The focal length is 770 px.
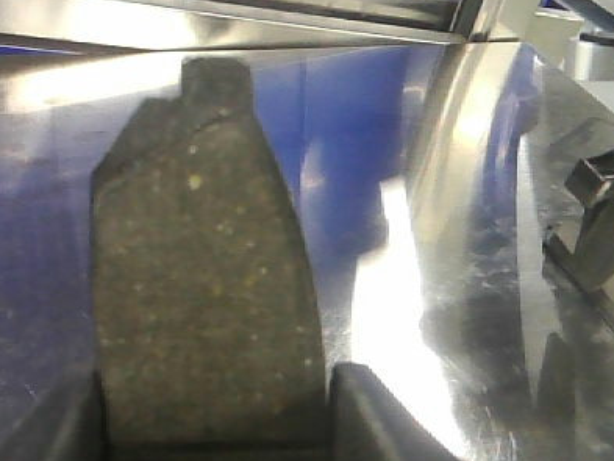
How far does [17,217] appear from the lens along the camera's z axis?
0.457 meters

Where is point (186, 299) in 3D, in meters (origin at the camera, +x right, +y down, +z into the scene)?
(-0.016, 0.009, 0.104)

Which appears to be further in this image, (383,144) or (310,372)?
(383,144)

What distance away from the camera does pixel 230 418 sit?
10.9cm

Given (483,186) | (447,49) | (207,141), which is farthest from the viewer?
(447,49)

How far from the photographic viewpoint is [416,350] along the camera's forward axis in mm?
446

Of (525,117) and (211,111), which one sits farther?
(525,117)

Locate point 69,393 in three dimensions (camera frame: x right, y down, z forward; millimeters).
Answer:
(-32, 22, 102)

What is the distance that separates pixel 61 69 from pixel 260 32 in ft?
0.623

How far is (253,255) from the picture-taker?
0.343 ft

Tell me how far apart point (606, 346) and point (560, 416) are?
75 mm

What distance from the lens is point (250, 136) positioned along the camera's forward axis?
10.4 centimetres

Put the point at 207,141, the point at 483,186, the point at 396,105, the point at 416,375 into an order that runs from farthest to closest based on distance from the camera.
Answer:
the point at 396,105 → the point at 483,186 → the point at 416,375 → the point at 207,141

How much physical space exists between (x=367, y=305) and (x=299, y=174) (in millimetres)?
133

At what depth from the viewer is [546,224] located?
1.882 feet

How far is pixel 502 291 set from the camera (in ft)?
1.656

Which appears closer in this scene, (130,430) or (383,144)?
(130,430)

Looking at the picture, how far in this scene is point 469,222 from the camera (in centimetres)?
55.6

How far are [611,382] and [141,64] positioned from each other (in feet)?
1.378

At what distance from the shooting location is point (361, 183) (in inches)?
22.33

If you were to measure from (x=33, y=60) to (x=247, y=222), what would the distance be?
1.830 ft

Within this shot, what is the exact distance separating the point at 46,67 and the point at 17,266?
233 mm

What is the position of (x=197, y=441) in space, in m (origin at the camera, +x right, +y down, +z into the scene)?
(-0.016, 0.030, 0.109)
